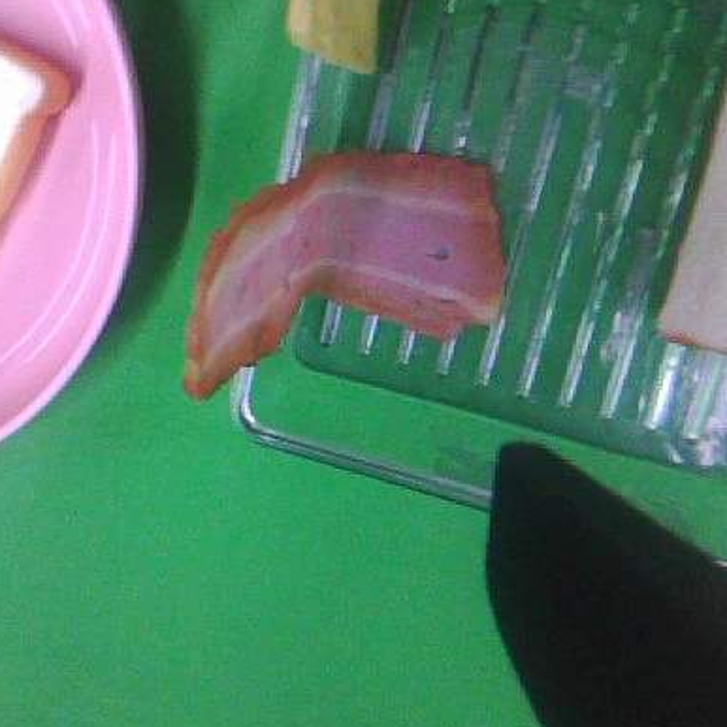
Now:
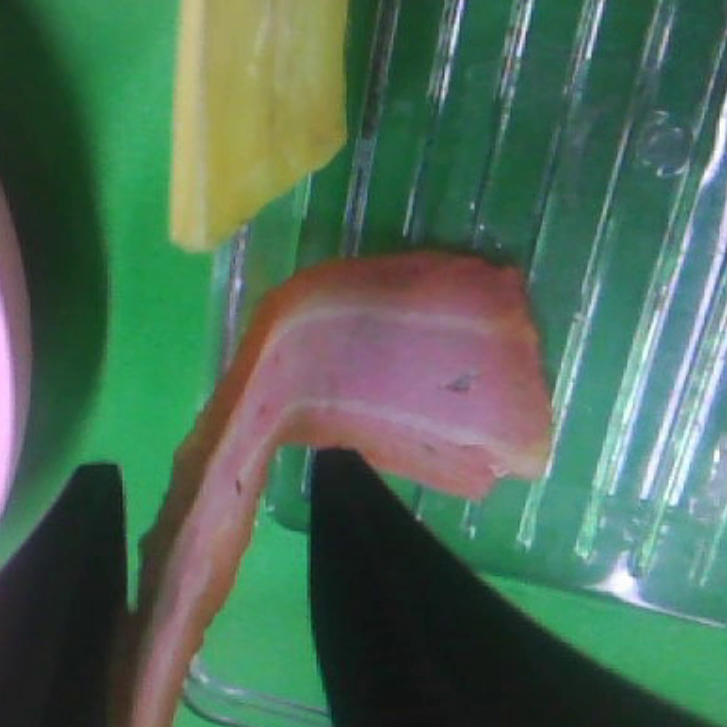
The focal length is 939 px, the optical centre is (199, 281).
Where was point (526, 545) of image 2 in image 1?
[484, 382]
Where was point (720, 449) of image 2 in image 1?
[620, 311]
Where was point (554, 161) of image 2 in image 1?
[514, 95]
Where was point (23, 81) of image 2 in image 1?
[155, 21]
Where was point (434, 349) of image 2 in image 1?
[424, 223]
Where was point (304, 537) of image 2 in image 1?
[317, 378]
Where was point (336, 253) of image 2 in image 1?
[361, 154]
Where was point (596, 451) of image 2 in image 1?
[534, 310]
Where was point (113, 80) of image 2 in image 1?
[219, 23]
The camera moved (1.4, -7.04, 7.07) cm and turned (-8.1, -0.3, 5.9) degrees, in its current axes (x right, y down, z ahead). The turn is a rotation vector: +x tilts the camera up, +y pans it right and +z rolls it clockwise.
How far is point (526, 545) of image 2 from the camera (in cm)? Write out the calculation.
Match in image 1: (484, 382)
Lens distortion: small
Corrected for the turn = (484, 382) rotated by (8.1, 0.3, -5.9) degrees = (491, 219)
Parallax in y = 219 - 545 = -326 px
Pixels from centre = 219 - 281 = -62 px
Depth = (focal length · move down - pixels from centre · move ahead) / parallax = (939 · (-7.04) - (-62) · 7.07) / (-326) = (-6610.56 - (-438.34)) / (-326) = -6172.22 / (-326) = 18.9 cm
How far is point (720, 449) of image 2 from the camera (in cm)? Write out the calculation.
Match in image 1: (620, 311)
Lens distortion: small
Corrected for the turn = (620, 311) rotated by (8.1, 0.3, -5.9) degrees = (624, 134)
Parallax in y = 134 - 449 = -315 px
Pixels from centre = 134 - 281 = -147 px
Depth = (focal length · move down - pixels from centre · move ahead) / parallax = (939 · (-7.04) - (-147) · 7.07) / (-315) = (-6610.56 - (-1039.29)) / (-315) = -5571.27 / (-315) = 17.7 cm
